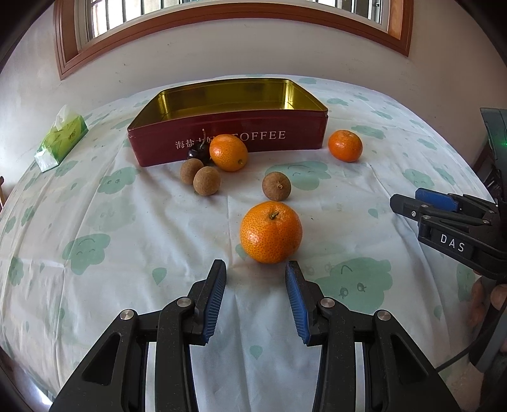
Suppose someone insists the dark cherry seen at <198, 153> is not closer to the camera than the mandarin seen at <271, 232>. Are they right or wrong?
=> Right.
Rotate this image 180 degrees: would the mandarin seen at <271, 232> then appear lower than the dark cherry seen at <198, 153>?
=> No.
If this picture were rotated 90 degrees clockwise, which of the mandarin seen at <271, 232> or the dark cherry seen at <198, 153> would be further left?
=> The mandarin.
